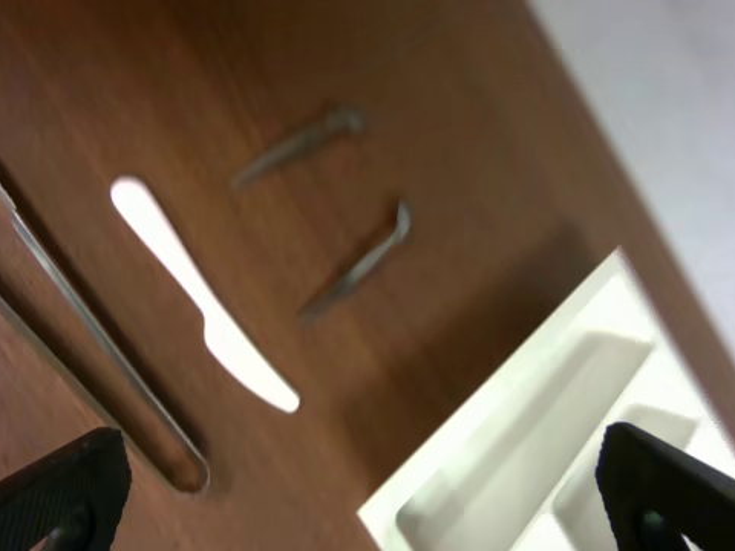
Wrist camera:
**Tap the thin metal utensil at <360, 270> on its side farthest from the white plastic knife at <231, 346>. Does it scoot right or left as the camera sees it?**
Left

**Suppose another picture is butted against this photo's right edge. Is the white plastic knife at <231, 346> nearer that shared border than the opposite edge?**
No

